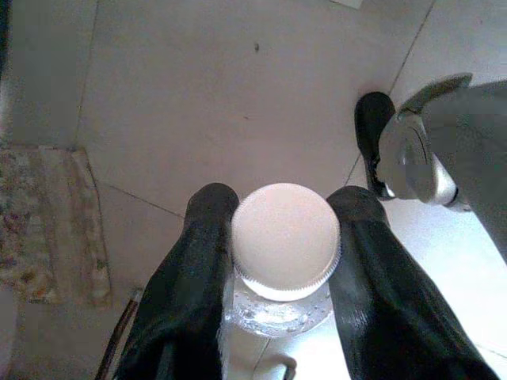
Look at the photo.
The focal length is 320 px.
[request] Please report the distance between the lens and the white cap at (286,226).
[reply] 3 in.
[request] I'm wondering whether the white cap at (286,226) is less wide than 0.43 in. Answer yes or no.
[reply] No.
